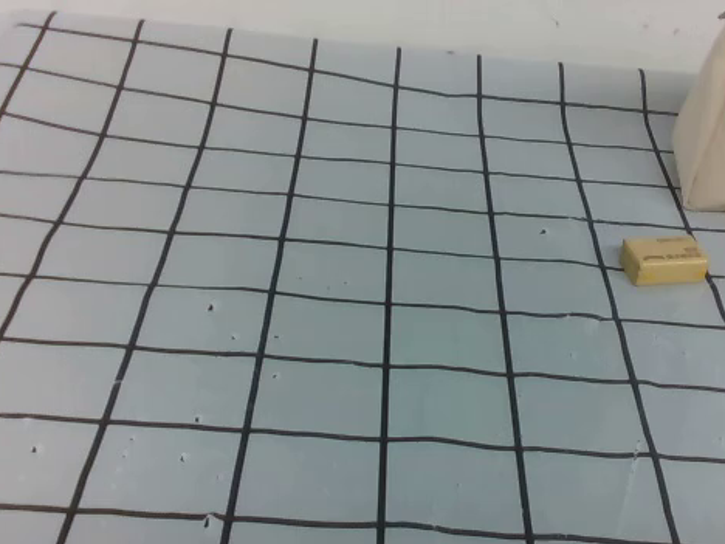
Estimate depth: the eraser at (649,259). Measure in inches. 16.1 inches.
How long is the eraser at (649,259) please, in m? 0.036 metres.
